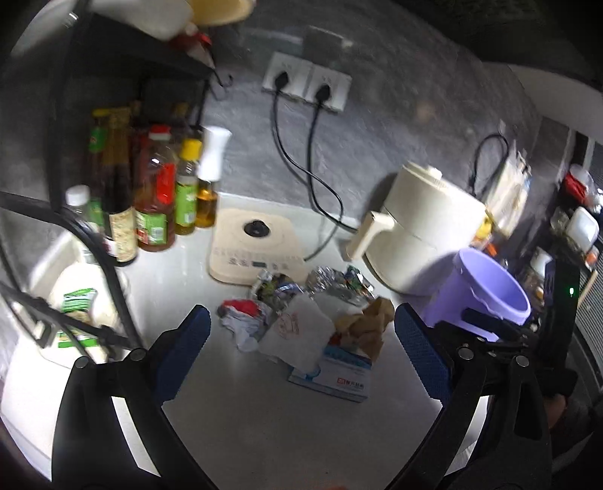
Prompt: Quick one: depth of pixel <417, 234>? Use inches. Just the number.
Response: 16.2

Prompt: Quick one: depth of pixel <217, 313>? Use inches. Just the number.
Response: 12.1

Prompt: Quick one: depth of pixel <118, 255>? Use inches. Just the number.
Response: 11.4

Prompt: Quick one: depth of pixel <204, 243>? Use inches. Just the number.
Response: 16.9

